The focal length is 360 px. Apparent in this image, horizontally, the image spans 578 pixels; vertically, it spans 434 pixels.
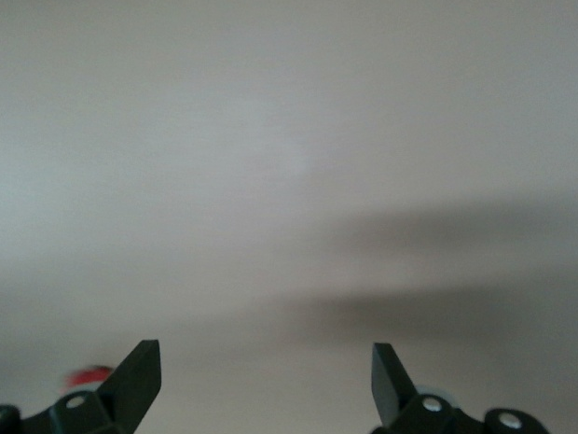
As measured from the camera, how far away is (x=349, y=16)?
0.248 meters

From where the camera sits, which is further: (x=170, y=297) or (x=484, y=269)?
(x=170, y=297)

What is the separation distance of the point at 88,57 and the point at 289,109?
0.168m

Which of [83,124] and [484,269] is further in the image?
[83,124]

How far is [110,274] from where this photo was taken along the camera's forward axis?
0.305m

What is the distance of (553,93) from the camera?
0.233 metres

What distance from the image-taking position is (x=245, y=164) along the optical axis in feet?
0.896

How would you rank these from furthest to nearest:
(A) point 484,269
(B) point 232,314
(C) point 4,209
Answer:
(C) point 4,209 → (B) point 232,314 → (A) point 484,269

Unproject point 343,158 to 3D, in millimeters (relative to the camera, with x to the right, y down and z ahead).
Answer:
(39, -42, 260)

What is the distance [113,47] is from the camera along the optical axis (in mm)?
280

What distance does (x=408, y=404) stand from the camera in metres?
0.104

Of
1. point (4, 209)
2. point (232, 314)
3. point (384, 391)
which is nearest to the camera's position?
point (384, 391)

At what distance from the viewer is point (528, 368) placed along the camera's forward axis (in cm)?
25.5

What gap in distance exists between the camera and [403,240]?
0.852 ft

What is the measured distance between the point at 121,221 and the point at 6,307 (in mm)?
146

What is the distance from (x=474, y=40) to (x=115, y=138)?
274mm

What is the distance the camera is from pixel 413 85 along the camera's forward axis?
0.246 metres

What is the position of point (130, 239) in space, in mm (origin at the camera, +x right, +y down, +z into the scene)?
(-131, 18, 298)

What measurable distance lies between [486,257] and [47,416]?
25.8cm

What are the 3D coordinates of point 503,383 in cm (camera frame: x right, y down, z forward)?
(15.7, 12.2, 25.9)

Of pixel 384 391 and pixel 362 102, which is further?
pixel 362 102

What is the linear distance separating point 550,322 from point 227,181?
0.832 feet

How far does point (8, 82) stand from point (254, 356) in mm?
304
